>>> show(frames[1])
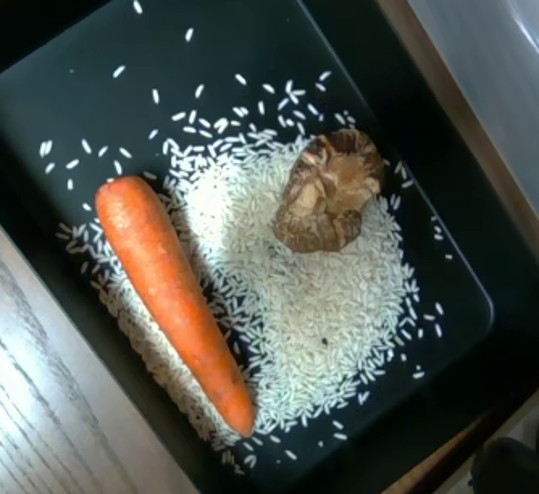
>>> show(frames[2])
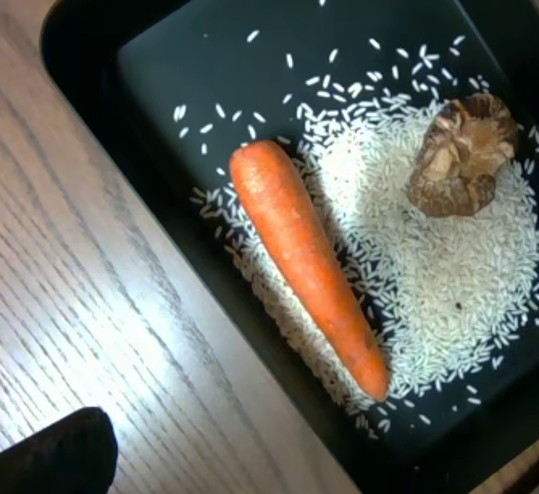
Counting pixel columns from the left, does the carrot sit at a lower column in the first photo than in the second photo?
yes
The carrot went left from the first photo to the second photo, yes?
no
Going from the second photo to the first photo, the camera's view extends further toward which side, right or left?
right
